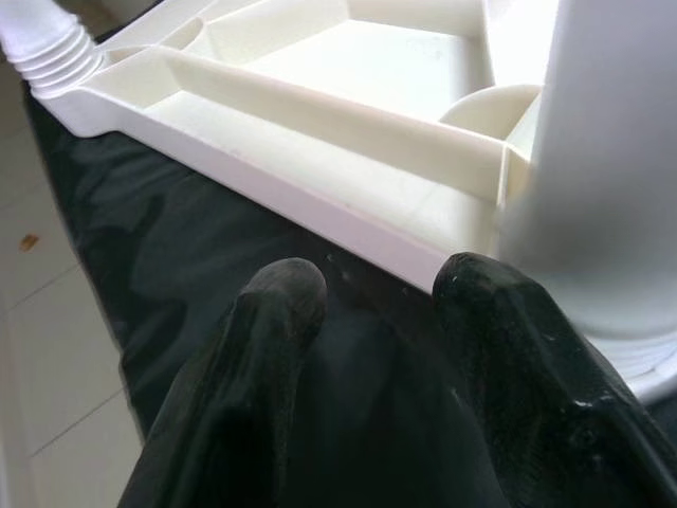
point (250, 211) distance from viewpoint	8.0 inches
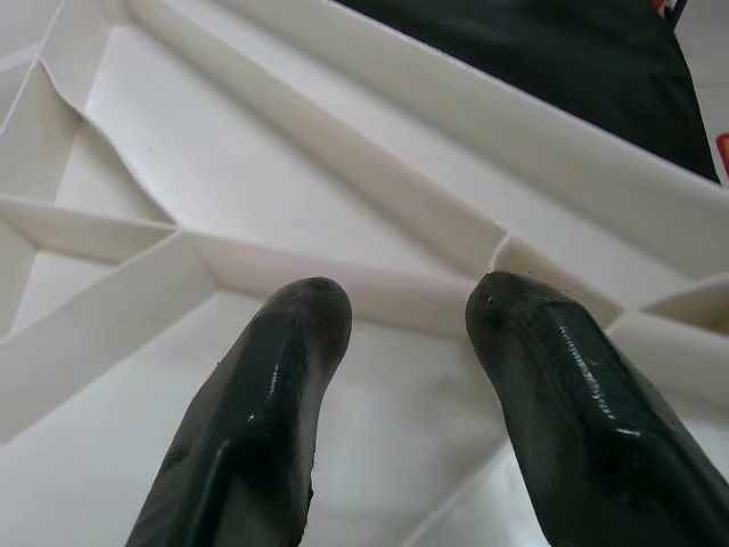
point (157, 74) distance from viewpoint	7.9 inches
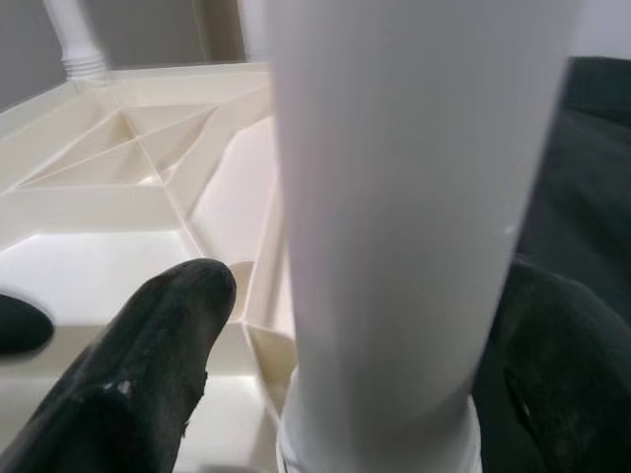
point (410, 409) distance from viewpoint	2.5 inches
